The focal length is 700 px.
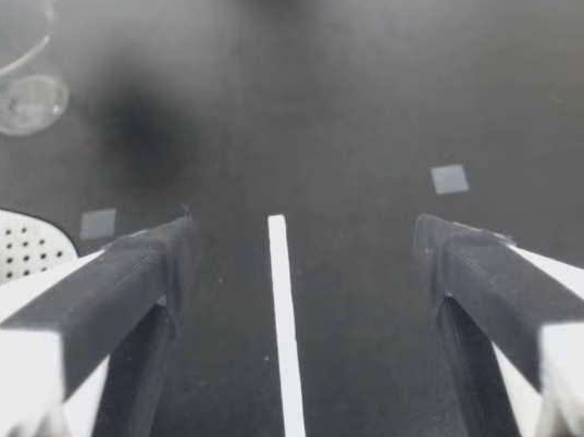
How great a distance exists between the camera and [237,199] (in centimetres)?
41.0

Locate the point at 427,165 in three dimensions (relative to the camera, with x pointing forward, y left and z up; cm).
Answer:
(41.1, -8.1, 3.1)

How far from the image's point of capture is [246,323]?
0.37 m

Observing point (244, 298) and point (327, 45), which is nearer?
point (244, 298)

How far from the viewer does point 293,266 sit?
382mm

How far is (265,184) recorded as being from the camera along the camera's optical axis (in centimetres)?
41.4

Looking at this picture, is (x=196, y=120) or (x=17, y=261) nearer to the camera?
(x=17, y=261)

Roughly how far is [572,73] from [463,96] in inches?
2.88

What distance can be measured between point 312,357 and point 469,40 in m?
0.25

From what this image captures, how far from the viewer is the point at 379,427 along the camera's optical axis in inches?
13.06

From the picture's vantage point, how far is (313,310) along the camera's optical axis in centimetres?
36.7

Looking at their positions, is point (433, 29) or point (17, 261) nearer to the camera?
point (17, 261)

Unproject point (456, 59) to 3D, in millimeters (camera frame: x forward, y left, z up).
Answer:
(455, -109, 106)

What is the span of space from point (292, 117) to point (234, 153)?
0.146ft

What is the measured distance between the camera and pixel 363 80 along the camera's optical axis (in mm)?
452

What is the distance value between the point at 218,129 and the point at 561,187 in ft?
0.69

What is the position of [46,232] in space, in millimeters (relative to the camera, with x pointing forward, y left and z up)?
(376, 132, -7)

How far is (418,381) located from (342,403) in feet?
0.13

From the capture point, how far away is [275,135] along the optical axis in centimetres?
43.4

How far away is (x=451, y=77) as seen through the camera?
447mm

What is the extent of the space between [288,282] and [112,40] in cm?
23.5
